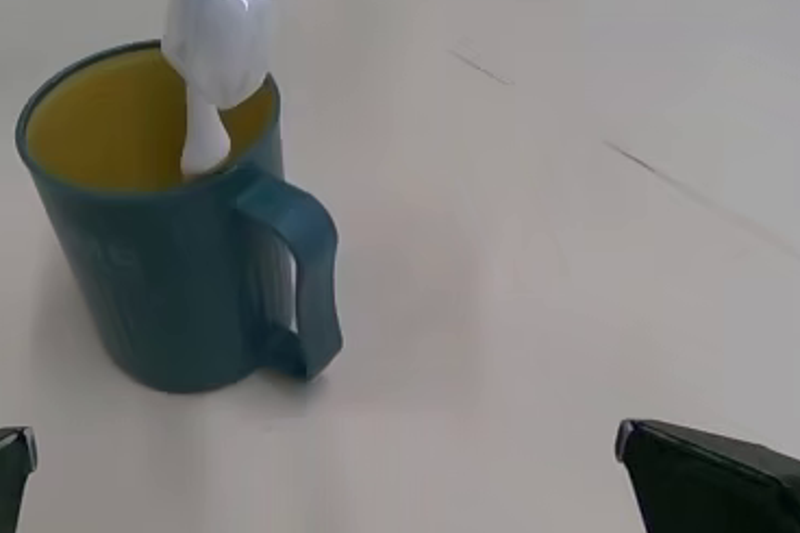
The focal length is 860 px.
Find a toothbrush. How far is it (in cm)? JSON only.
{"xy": [216, 35], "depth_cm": 21.6}
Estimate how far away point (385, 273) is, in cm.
32.7
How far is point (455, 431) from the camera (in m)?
0.278
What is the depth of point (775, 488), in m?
0.074
